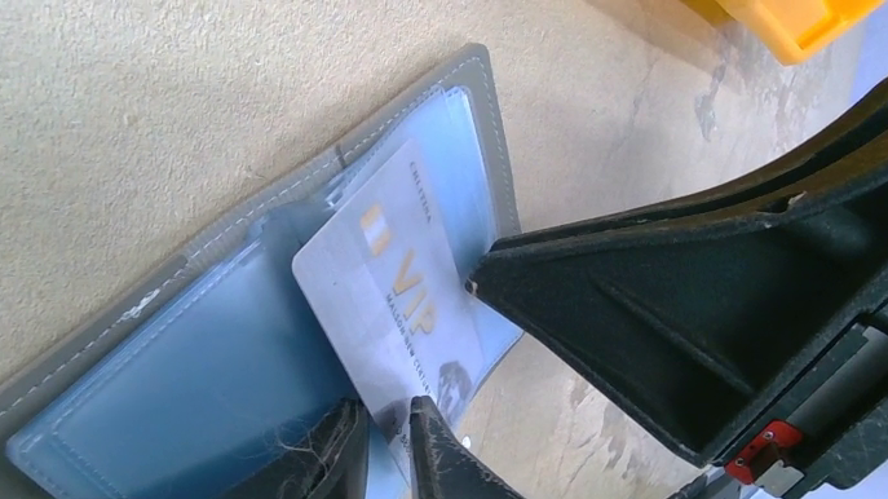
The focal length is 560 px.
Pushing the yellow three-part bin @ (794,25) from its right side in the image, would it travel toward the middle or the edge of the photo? the middle
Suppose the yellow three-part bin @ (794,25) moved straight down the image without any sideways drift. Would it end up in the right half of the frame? yes
